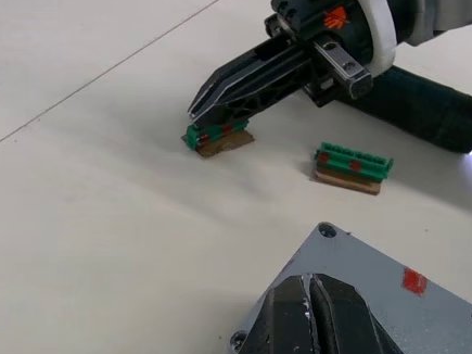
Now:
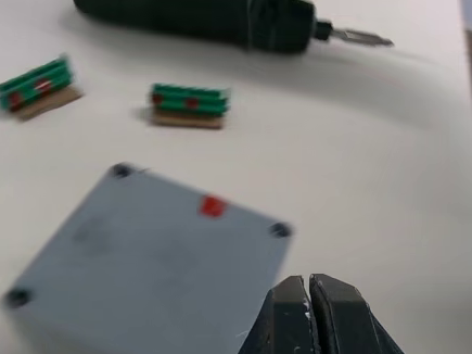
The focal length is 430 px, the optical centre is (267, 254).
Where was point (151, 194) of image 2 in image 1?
[354, 258]
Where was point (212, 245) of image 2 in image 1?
[411, 320]
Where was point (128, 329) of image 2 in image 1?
out of view
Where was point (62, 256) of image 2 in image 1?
hidden
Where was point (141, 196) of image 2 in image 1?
[346, 257]
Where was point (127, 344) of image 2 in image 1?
out of view
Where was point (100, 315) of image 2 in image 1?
out of view
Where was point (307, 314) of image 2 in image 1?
on the gripper
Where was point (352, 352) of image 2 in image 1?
on the gripper
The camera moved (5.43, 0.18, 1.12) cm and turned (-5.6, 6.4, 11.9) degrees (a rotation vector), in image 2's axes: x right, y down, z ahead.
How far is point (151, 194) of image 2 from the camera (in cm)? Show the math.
Match in image 1: (354, 258)
Lens distortion: small
Without the rotation = (354, 258) rotated by (5.6, -6.4, -11.9) degrees = (300, 203)
Parallax in x = 300 - 151 = 149 px
Pixels from centre = 300 - 267 = 33 px
Depth = (focal length × move right - pixels from centre × move ahead) / parallax = (430 × 5.43 - 33 × 1.12) / 149 = (2334.9 - 36.96) / 149 = 2297.94 / 149 = 15.4 cm
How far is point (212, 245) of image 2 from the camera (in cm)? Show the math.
Match in image 1: (411, 320)
Lens distortion: small
Without the rotation = (411, 320) rotated by (5.6, -6.4, -11.9) degrees = (365, 251)
Parallax in x = 365 - 212 = 153 px
Pixels from centre = 365 - 267 = 98 px
Depth = (focal length × move right - pixels from centre × move ahead) / parallax = (430 × 5.43 - 98 × 1.12) / 153 = (2334.9 - 109.76) / 153 = 2225.14 / 153 = 14.5 cm
